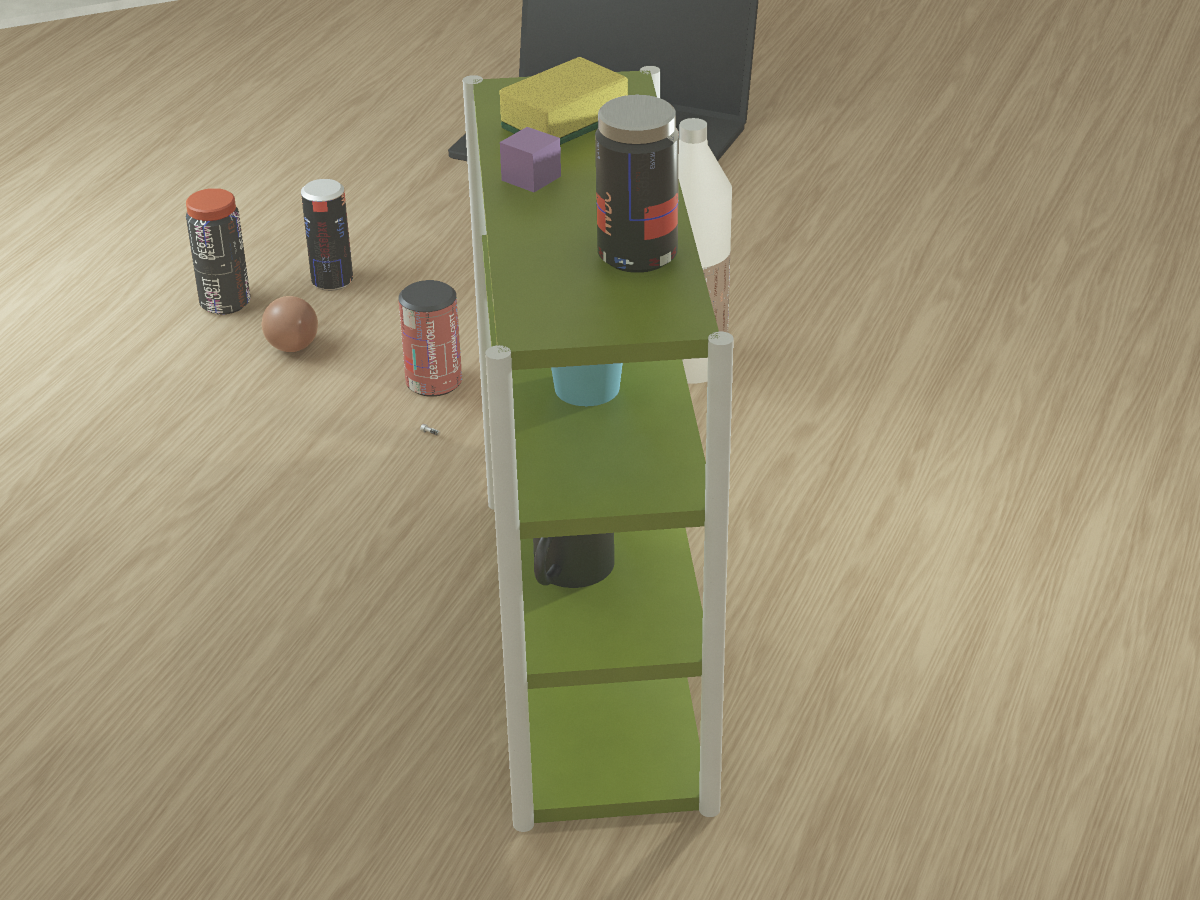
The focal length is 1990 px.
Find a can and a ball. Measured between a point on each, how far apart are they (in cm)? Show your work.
Can: at (327, 234), depth ≈ 244.4 cm
Ball: at (289, 324), depth ≈ 233.6 cm
Offset across the image ≈ 12.1 cm
Depth offset = 244.4 - 233.6 = 10.8 cm
Straight-line distance = √(offset across the image² + depth offset²) = √(12.1² + 10.8²) = 16.2 cm
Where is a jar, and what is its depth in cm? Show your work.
Location: (637, 183)
Edges: (637, 95), (637, 272)
Size in the image = 272 - 95 = 177 px
Physical size ≈ 13.5 cm
Distance from the camera = focal length × physical size / size in the image = 1990 × 13.5 / 177 = 151.8 cm
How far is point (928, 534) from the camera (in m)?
2.08
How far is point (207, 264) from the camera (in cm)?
240.5
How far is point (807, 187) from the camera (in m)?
2.70
